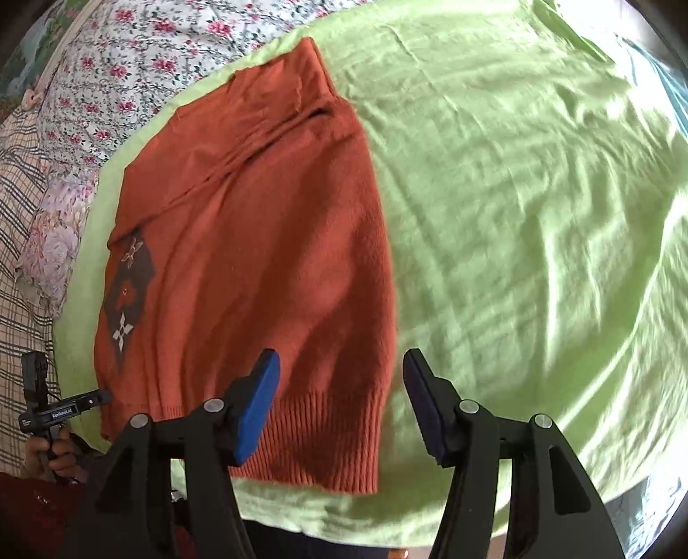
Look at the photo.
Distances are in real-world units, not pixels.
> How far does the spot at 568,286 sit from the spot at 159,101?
75.2 centimetres
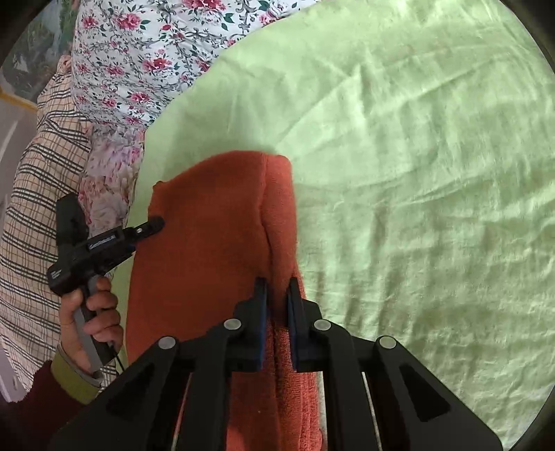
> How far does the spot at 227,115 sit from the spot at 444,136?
21.2 centimetres
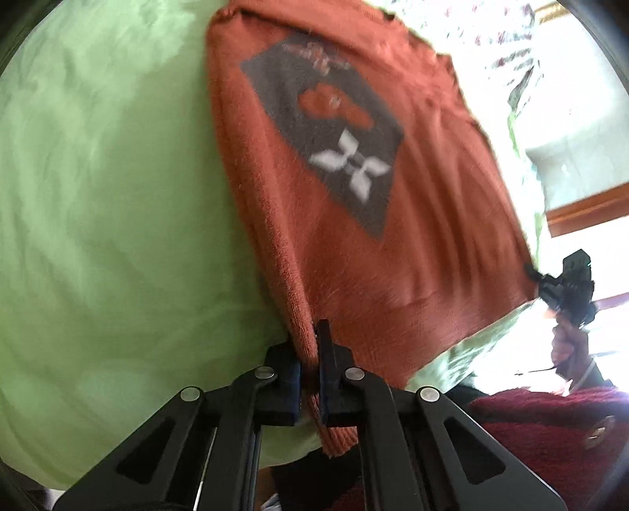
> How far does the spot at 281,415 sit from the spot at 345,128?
18.4 centimetres
